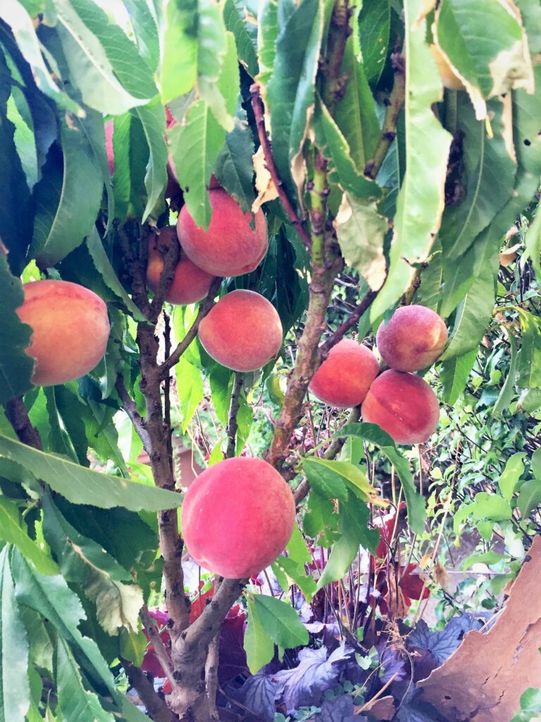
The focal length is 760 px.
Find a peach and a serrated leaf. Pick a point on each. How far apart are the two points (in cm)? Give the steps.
Peach: pixel (237, 516), depth ~ 53.4 cm
Serrated leaf: pixel (69, 199), depth ~ 50.3 cm
Difference across the image ~ 24.4 cm
Depth difference = 53.4 - 50.3 = 3.1 cm
Distance = sqrt(difference across the image**2 + depth difference**2) = sqrt(24.4**2 + 3.1**2) = 24.6 cm
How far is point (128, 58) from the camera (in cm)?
46.0
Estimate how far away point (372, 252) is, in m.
0.445
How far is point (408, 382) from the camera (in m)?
0.680
